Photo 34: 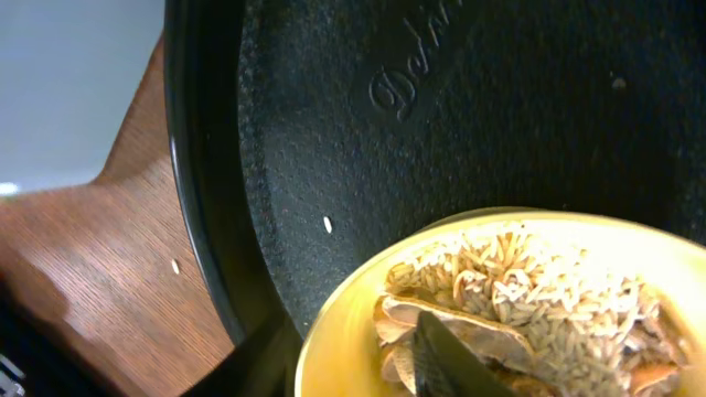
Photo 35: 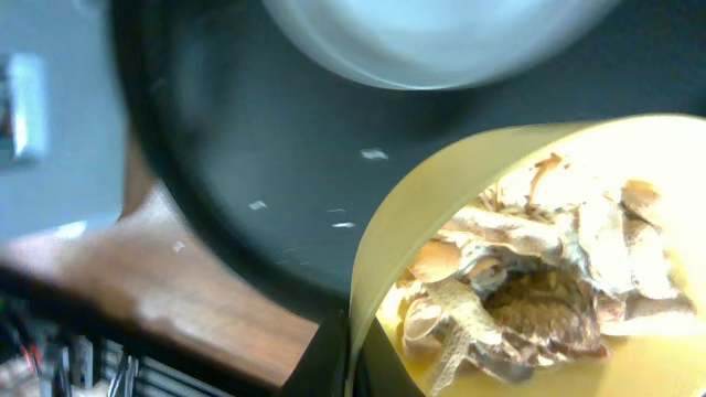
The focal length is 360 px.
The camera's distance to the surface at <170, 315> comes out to 32 centimeters.
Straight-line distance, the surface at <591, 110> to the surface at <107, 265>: 39 centimeters.
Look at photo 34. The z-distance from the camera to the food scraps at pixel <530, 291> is 10 centimeters.
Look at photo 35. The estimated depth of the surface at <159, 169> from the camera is 26 centimeters.
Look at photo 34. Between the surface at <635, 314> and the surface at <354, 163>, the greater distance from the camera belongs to the surface at <354, 163>.
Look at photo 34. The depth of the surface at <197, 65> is 12 centimeters.
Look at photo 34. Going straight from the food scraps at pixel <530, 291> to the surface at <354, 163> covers 7 centimeters.
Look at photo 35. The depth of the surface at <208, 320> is 31 centimeters.
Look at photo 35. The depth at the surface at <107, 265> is 32 centimeters.
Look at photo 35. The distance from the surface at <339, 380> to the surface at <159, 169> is 24 centimeters.
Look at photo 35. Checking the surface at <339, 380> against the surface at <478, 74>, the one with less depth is the surface at <339, 380>.
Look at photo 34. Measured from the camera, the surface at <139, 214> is 17 centimeters away.
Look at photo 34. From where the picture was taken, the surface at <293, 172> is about 14 centimeters away.
